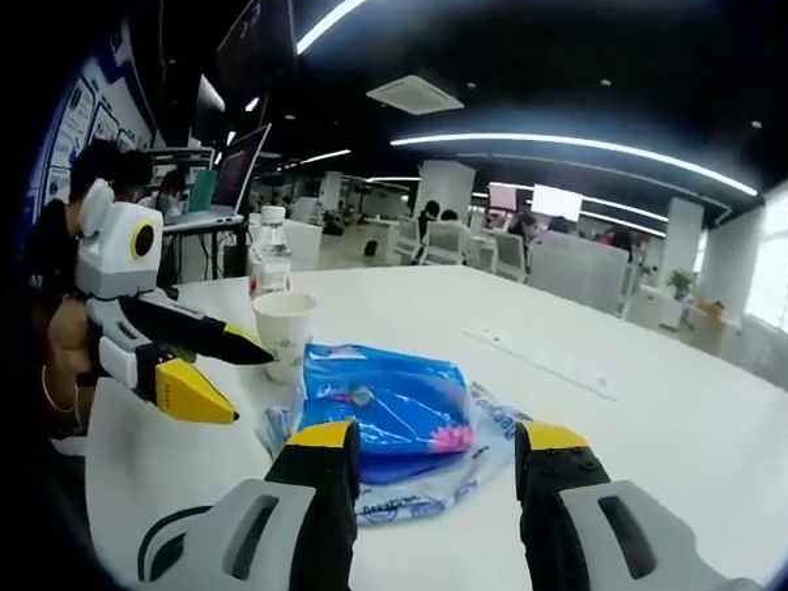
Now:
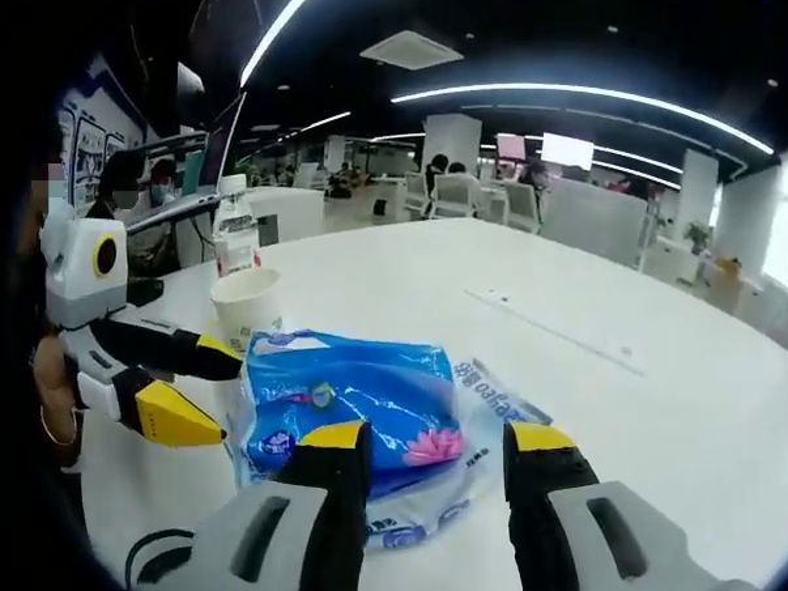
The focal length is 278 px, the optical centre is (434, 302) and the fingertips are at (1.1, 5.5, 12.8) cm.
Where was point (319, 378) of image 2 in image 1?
[360, 382]
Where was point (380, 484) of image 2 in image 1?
[406, 468]
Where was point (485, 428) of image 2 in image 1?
[489, 429]
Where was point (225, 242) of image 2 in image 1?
[262, 265]
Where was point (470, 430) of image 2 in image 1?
[477, 428]
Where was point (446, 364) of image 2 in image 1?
[460, 377]
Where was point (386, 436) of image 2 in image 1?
[411, 428]
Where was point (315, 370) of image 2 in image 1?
[357, 375]
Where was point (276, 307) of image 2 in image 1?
[309, 328]
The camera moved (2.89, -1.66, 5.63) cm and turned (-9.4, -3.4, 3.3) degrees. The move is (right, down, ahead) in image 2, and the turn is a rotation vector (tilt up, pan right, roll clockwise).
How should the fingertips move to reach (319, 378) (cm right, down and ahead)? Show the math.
Same point in image 1: (360, 382)
Lens distortion: too large to triangulate
Estimated depth: about 15.4 cm
Right of the camera: about -7.0 cm
Down from the camera: about 4.6 cm
Offset = (right, down, depth) - fingertips = (-7.0, 4.6, 15.4) - (1.1, 5.5, 12.8) = (-8.1, -0.9, 2.6) cm
Between the fingers? no
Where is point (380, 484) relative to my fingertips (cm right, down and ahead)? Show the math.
Same point in image 1: (406, 468)
Lens distortion: too large to triangulate
Estimated depth: about 13.8 cm
Right of the camera: about -3.2 cm
Down from the camera: about 10.9 cm
Offset = (right, down, depth) - fingertips = (-3.2, 10.9, 13.8) - (1.1, 5.5, 12.8) = (-4.3, 5.4, 1.0) cm
Between the fingers? no
